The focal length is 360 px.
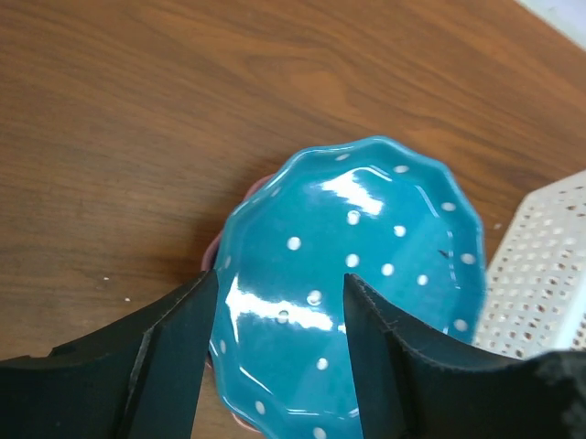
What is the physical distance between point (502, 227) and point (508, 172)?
0.051 metres

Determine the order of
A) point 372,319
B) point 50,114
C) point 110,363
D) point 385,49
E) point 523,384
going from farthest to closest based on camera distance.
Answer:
point 385,49 → point 50,114 → point 372,319 → point 110,363 → point 523,384

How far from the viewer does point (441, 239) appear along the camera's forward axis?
24.9cm

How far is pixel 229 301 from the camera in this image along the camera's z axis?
19.5 centimetres

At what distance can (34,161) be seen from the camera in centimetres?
19.0

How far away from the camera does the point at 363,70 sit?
0.265 m

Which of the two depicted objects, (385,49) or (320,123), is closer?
(320,123)

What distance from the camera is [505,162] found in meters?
0.318

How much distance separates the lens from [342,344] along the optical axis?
229 mm

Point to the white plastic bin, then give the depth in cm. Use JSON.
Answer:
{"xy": [540, 274], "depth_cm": 22.8}

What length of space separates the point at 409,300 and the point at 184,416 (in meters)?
0.179

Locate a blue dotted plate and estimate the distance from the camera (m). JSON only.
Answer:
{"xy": [357, 256], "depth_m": 0.227}

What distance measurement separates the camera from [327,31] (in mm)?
254

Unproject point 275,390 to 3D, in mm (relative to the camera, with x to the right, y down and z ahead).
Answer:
(-14, 101, 212)

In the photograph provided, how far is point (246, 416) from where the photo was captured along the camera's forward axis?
191 millimetres

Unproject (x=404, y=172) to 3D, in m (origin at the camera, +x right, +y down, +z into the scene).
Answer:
(0.067, -0.032, 0.228)

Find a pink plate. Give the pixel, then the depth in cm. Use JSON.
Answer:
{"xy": [212, 251], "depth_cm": 18.8}

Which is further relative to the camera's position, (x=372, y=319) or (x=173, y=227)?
(x=173, y=227)

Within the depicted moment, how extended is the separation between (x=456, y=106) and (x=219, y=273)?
242mm

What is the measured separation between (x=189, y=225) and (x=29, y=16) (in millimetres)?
139
